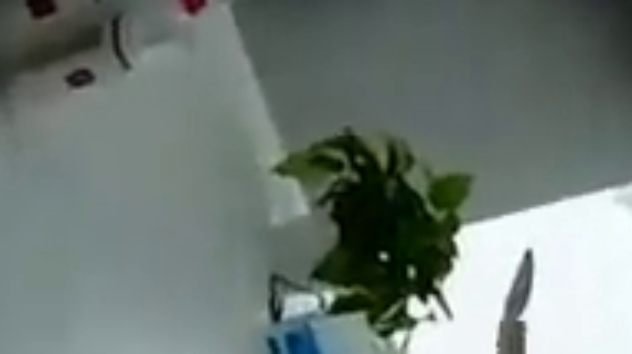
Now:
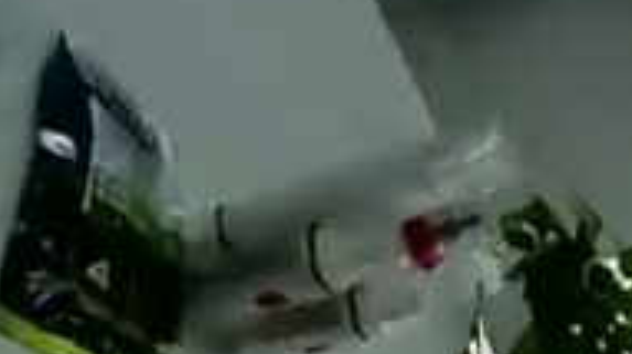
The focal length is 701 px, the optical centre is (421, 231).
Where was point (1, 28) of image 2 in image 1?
out of view
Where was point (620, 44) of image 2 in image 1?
[451, 26]
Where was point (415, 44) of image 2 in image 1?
[250, 22]
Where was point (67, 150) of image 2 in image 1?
out of view
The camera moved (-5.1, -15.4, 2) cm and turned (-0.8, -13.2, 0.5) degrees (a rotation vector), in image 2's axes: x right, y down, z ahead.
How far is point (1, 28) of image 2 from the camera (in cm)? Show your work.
In image 1: out of view, so can't triangulate
Depth by eye ≈ 24.1 cm
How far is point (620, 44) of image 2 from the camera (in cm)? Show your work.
In image 1: (451, 26)
Lens distortion: too large to triangulate
Depth by eye ≈ 297.6 cm
